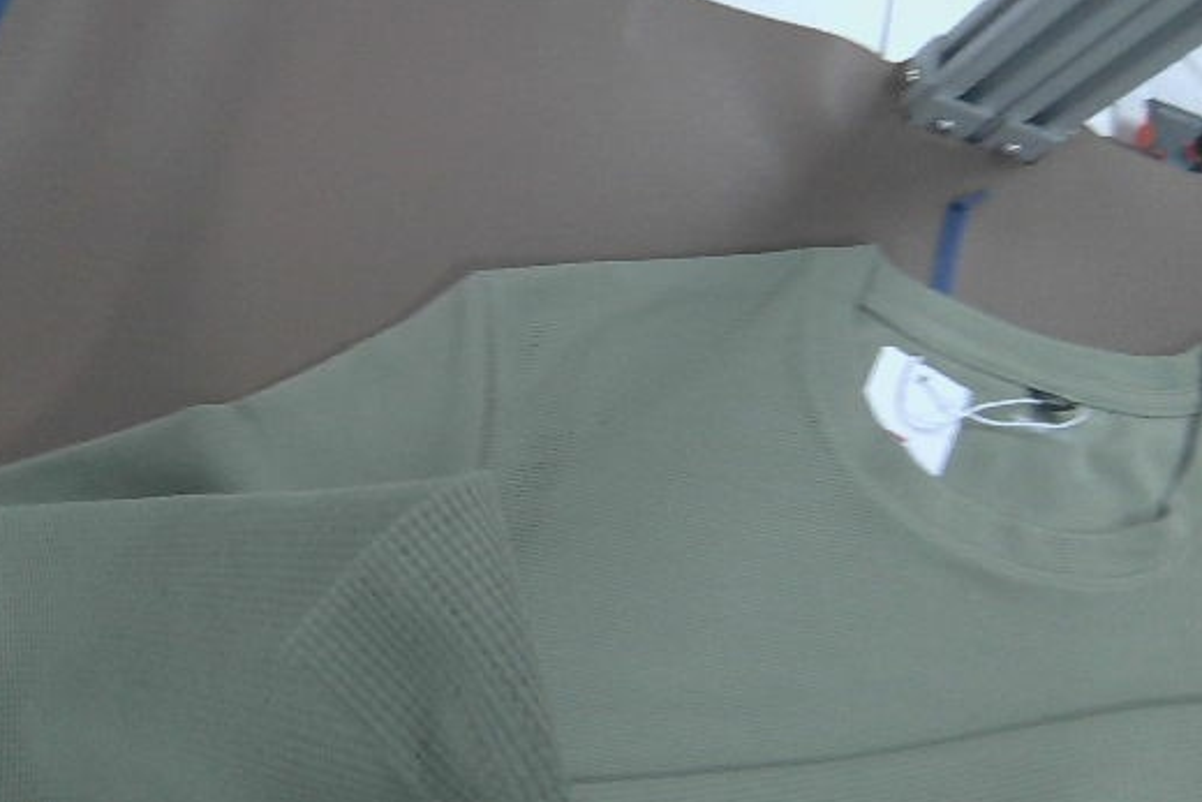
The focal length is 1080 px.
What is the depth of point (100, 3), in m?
0.39
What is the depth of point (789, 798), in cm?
33.6
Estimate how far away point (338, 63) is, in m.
0.40
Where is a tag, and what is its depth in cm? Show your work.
Position in the image: (918, 405)
Edges: (865, 387), (958, 433)
Span in the image = sqrt((958 - 865)^2 + (433 - 387)^2) = 104 px
Actual span: about 3.7 cm
Depth = focal length * actual span / span in the image = 1080 * 3.7 / 104 = 38.4 cm
